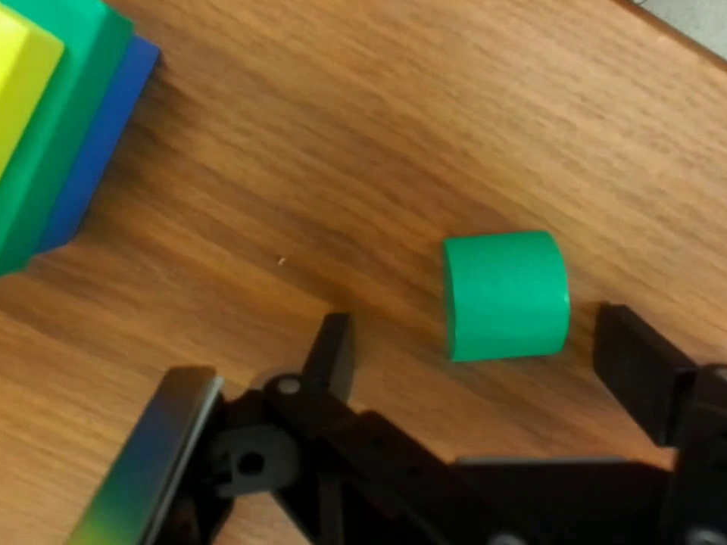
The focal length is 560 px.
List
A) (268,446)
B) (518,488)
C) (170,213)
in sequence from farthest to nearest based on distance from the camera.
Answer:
(170,213) → (268,446) → (518,488)

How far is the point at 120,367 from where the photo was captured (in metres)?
0.17

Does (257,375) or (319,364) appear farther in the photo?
(257,375)

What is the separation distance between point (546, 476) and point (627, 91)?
4.37 inches

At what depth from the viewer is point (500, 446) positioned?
0.17 metres

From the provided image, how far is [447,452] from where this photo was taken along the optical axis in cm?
17.2

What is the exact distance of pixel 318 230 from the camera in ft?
0.52

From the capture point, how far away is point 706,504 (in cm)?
7.2

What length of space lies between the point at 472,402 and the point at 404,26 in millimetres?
110

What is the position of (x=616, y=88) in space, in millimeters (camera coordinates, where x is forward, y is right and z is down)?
(150, 70, -50)

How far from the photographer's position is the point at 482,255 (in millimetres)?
140

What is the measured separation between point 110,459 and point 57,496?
0.071 feet

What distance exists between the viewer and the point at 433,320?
6.44 inches

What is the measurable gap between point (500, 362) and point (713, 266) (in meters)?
0.07

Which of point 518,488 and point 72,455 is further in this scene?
point 72,455

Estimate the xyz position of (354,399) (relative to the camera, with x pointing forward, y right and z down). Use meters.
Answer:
(0.168, -0.003, 0.039)

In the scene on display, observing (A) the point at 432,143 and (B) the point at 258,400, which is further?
(A) the point at 432,143

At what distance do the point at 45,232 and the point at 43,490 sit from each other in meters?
0.09

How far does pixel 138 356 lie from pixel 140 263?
0.091 ft

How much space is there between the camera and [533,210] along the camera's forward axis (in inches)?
6.21

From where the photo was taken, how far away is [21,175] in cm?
12.3

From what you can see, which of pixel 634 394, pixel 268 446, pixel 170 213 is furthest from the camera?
pixel 170 213

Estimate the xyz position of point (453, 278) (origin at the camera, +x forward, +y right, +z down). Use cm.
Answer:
(13.7, 2.2, 0.1)
